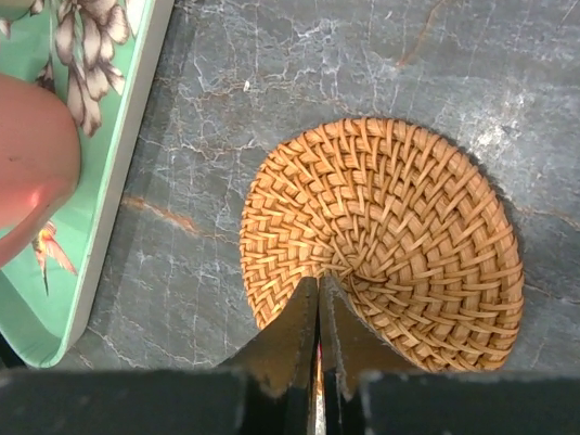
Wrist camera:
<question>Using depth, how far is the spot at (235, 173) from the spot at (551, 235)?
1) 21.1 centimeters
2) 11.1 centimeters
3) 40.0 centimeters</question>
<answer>2) 11.1 centimeters</answer>
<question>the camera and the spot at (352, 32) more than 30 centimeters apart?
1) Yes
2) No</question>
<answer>2) No</answer>
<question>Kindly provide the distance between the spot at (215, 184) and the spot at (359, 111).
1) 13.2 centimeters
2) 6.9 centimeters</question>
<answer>2) 6.9 centimeters</answer>
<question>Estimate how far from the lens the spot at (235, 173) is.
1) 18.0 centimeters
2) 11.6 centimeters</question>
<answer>1) 18.0 centimeters</answer>
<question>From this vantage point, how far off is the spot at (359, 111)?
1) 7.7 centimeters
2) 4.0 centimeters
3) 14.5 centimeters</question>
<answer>3) 14.5 centimeters</answer>
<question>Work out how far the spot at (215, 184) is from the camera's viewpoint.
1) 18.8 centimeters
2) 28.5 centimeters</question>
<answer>1) 18.8 centimeters</answer>
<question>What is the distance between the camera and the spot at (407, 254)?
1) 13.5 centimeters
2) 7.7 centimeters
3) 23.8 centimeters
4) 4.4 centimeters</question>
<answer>1) 13.5 centimeters</answer>
